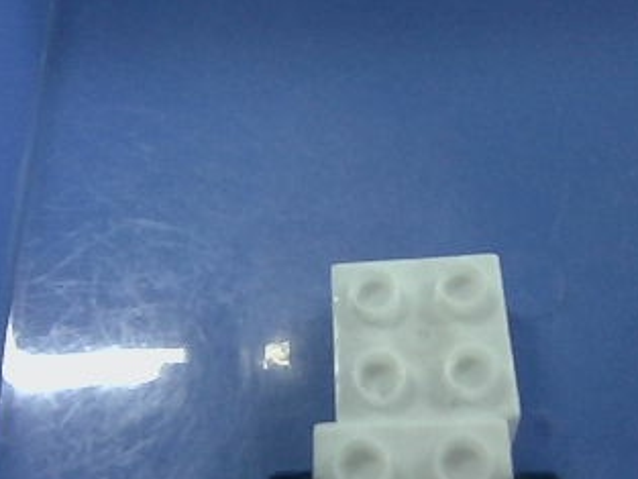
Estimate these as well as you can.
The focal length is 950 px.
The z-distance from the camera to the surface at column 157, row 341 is 198 mm.
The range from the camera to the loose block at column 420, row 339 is 172 mm.
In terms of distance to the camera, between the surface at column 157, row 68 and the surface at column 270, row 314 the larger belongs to the surface at column 157, row 68.
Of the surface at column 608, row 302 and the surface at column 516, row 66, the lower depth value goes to the surface at column 608, row 302.
